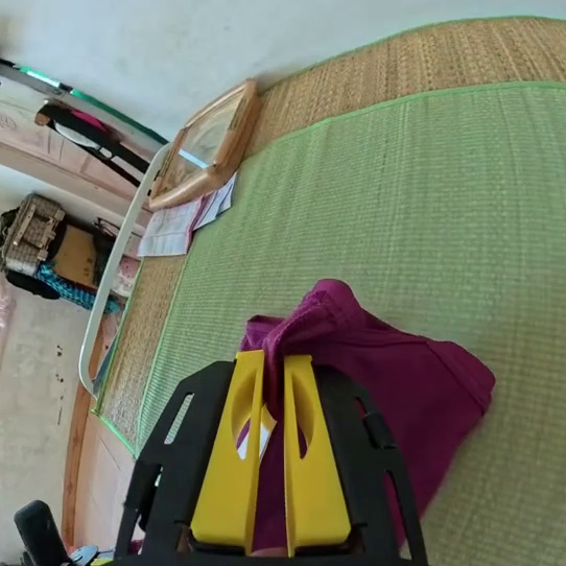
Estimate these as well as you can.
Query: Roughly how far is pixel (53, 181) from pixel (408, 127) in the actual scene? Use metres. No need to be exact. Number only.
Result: 2.24
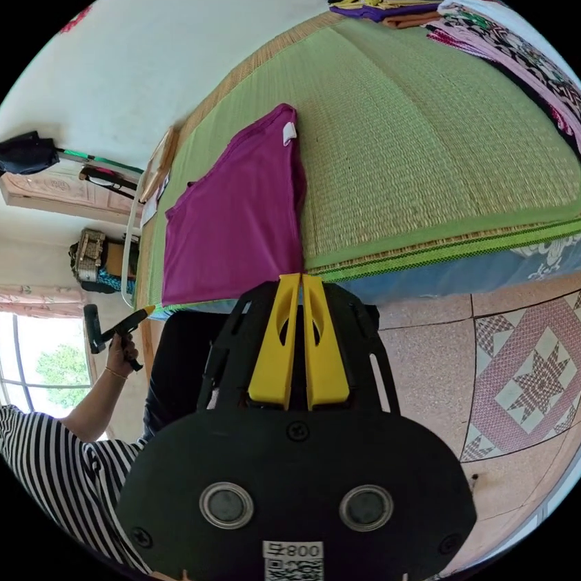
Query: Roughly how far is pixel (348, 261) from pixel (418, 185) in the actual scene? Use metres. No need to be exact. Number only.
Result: 0.12
